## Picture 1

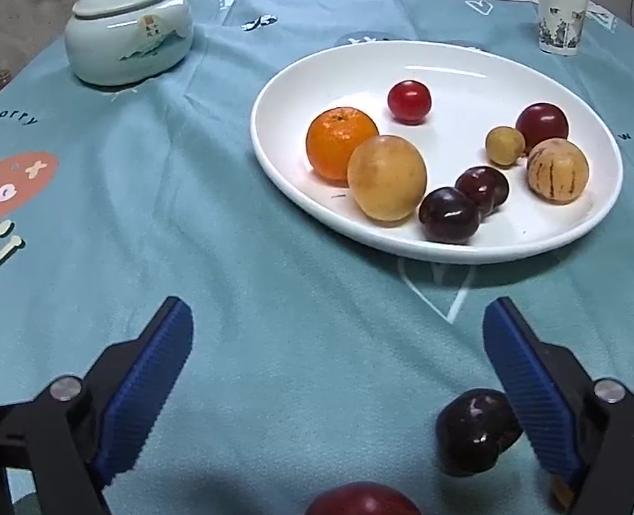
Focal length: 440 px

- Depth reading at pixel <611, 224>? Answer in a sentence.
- From where the picture was taken, pixel <611, 224> is about 23.8 centimeters away.
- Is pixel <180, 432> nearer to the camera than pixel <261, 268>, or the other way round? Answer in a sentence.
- In this photo, of pixel <261, 268> and pixel <180, 432>, the one closer to the camera is pixel <180, 432>.
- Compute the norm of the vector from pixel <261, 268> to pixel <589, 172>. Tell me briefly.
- The distance of pixel <261, 268> from pixel <589, 172> is about 22.0 centimeters.
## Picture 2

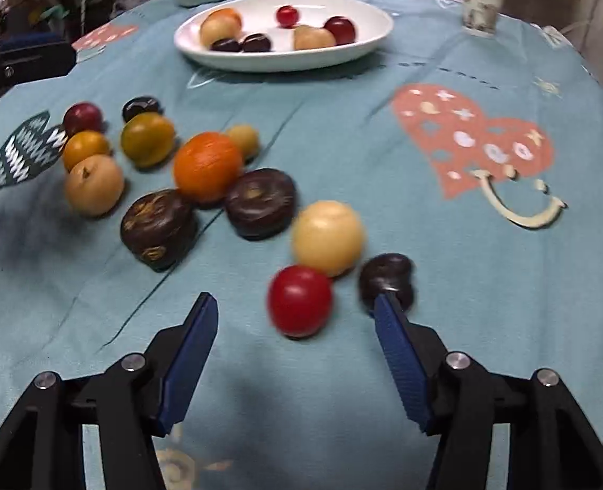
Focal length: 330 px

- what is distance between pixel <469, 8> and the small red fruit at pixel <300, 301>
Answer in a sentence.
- Going straight from pixel <469, 8> to the small red fruit at pixel <300, 301> covers 49.3 centimeters.
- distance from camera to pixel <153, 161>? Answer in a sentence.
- The distance from the camera to pixel <153, 161> comes out to 21.0 centimeters.
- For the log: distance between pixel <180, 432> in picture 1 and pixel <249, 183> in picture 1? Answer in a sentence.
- Going straight from pixel <180, 432> in picture 1 to pixel <249, 183> in picture 1 covers 15.3 centimeters.
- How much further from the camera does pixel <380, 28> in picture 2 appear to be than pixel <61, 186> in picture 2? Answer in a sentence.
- How much farther pixel <380, 28> in picture 2 is than pixel <61, 186> in picture 2 from the camera: 9.3 centimeters.
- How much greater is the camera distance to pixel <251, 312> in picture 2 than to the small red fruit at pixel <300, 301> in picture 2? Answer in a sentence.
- Relative to the camera, pixel <251, 312> in picture 2 is deeper than the small red fruit at pixel <300, 301> in picture 2 by 2.3 centimeters.
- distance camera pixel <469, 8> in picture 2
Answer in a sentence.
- The distance from the camera to pixel <469, 8> in picture 2 is 34.1 centimeters.
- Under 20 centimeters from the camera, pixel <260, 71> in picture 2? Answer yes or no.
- No
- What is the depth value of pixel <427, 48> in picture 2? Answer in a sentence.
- The camera is separated from pixel <427, 48> in picture 2 by 32.4 centimeters.
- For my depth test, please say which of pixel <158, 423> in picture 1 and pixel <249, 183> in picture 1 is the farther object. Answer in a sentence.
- Of pixel <158, 423> in picture 1 and pixel <249, 183> in picture 1, the one farther from the camera is pixel <249, 183> in picture 1.
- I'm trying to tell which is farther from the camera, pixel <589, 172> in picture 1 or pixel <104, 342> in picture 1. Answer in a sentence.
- Looking at pixel <589, 172> in picture 1 and pixel <104, 342> in picture 1, the one further back is pixel <589, 172> in picture 1.
